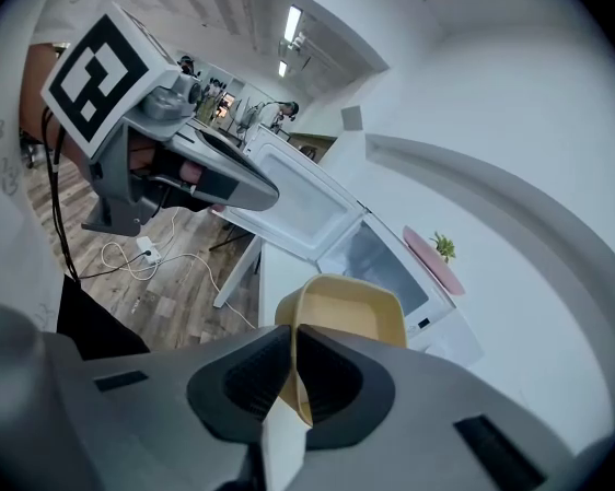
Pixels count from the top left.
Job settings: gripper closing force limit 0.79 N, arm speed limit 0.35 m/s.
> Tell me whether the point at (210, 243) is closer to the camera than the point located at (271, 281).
No.
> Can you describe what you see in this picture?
Your gripper is holding a yellowish container in front of an open white appliance on a white table, while another hand-held gripper with a black-and-white marker is at the upper left.
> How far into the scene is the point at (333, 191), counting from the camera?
41.8 cm.
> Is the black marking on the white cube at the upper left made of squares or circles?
Squares
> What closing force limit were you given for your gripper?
0.79 N
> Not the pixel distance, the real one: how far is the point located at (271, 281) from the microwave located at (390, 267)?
49.3 cm.
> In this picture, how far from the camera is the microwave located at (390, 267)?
63.9 cm.
